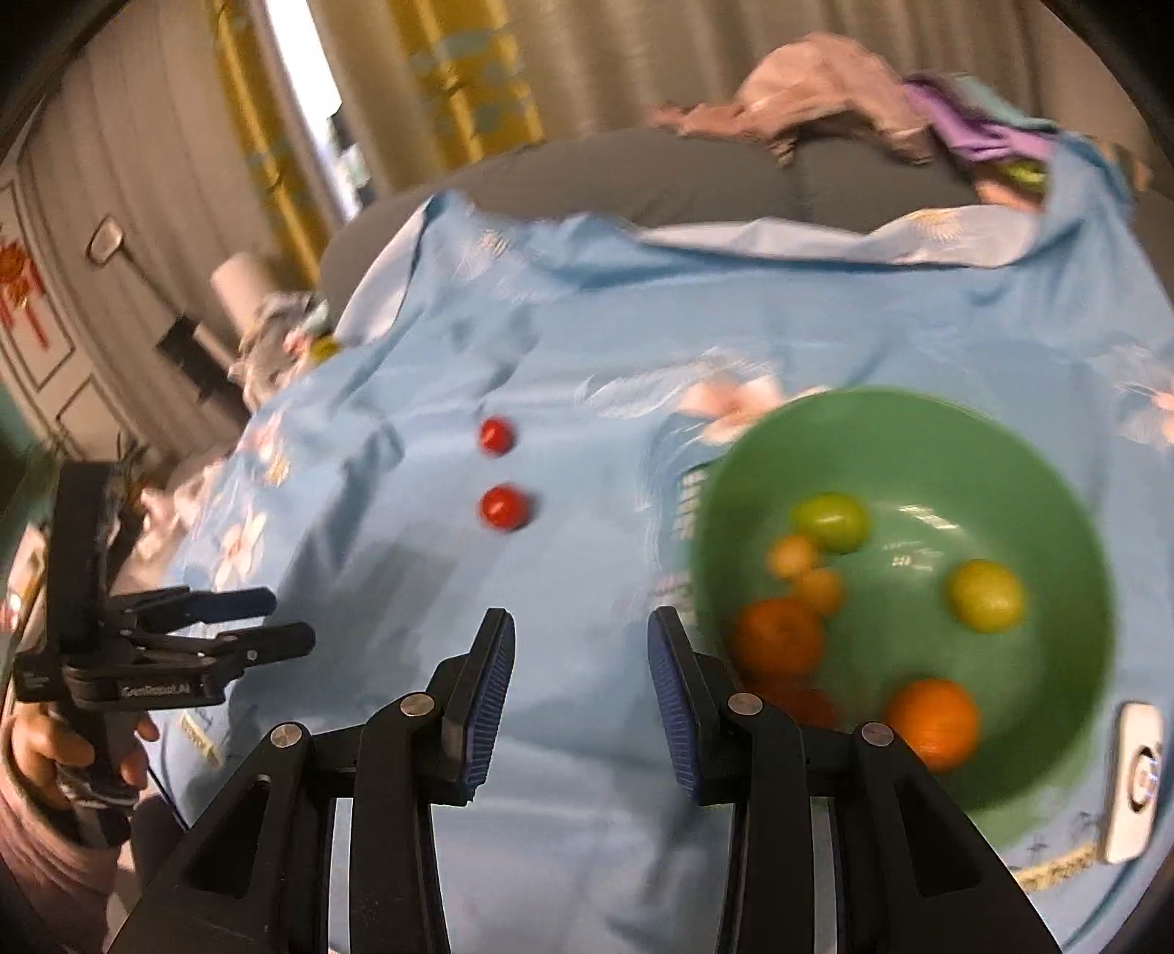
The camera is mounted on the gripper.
how wide the round red fruit @ [503, 505] is (inches)?

1.2

Estimate, in the real 3D scene, the distance from the blue cloth @ [577, 329] to the green bowl @ [947, 485]. Report lengths in inches.

15.0

Could you check which is nearer to the camera, the blue cloth @ [577, 329] or the green bowl?

green bowl

